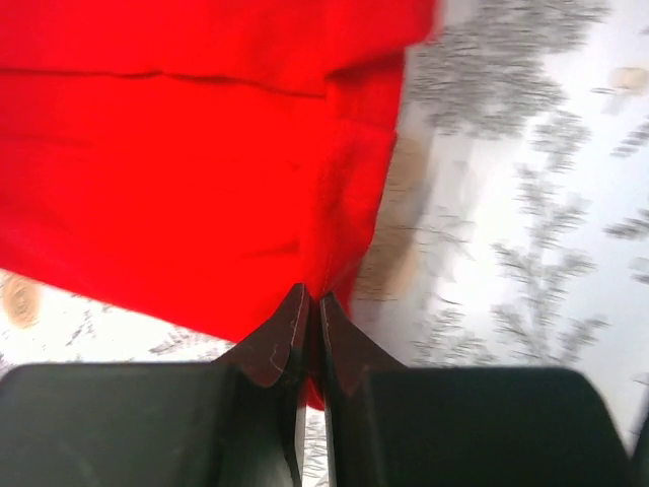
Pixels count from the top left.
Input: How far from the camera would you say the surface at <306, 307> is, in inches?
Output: 4.8
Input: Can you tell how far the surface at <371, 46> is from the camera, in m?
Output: 0.166
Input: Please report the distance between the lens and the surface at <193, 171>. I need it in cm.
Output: 20.2
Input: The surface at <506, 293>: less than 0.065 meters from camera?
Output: No.
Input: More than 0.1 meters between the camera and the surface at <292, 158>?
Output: Yes.
